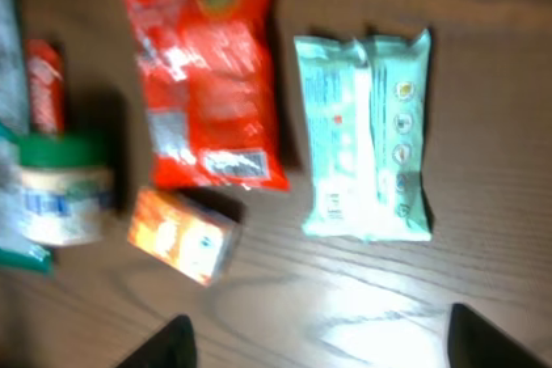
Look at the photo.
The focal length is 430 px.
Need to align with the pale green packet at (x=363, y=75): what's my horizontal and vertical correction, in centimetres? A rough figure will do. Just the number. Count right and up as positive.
+3, +3
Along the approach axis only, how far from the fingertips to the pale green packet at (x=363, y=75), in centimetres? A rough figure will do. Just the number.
19
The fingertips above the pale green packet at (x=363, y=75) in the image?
no
